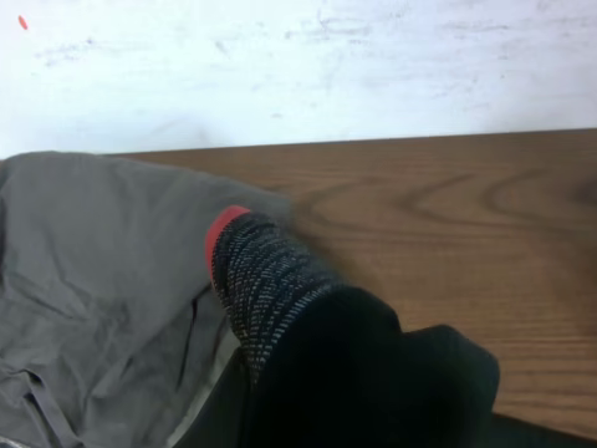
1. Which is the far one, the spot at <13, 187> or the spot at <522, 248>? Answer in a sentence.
The spot at <522, 248> is further.
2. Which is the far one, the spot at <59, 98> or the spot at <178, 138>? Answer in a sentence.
The spot at <178, 138> is further.
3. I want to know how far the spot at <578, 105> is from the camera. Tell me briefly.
Depth: 503 millimetres.
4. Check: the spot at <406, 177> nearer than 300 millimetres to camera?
No.
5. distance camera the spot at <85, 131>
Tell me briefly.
Close to 453 millimetres.
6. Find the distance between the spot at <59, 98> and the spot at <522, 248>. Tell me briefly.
Around 512 millimetres, point to point.
